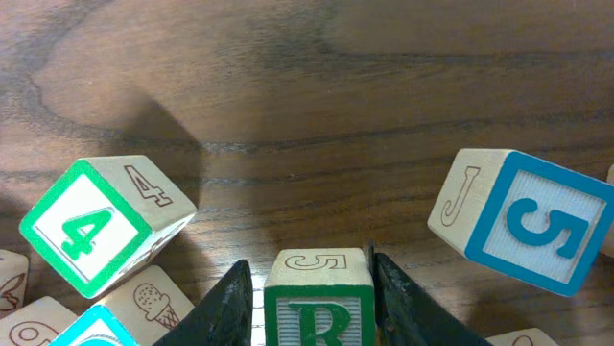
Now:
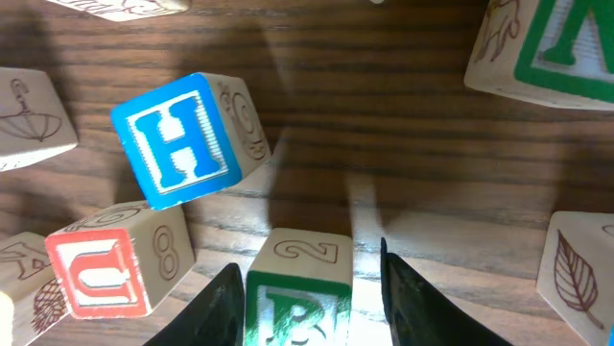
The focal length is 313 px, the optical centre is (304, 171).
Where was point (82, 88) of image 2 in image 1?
out of view
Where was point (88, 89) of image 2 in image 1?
out of view
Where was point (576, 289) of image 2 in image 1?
out of view
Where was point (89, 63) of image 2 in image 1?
out of view
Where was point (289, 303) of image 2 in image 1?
moved
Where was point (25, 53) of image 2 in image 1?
out of view
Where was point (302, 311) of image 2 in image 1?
moved
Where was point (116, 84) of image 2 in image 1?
out of view
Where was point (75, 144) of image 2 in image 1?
out of view
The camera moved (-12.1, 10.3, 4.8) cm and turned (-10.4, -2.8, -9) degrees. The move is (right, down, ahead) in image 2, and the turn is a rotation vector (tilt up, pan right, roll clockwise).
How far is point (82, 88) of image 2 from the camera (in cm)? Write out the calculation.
In image 1: out of view, so can't triangulate
Depth ~ 11.7 cm
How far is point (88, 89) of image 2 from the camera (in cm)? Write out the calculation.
In image 1: out of view, so can't triangulate
Depth ~ 11.7 cm
